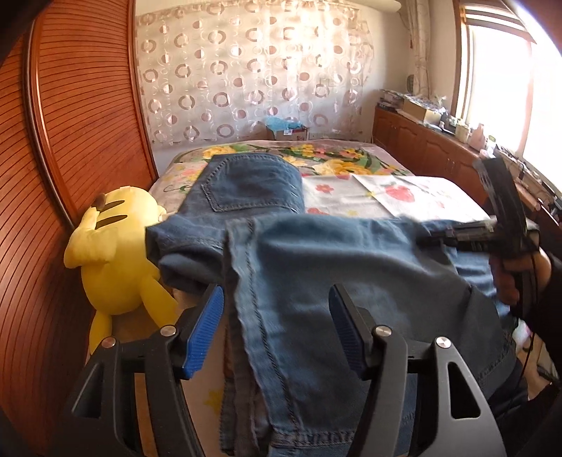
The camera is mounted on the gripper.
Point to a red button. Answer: This photo doesn't show any red button.
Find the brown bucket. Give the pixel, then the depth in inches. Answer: I can't spot any brown bucket.
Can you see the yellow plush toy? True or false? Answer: True
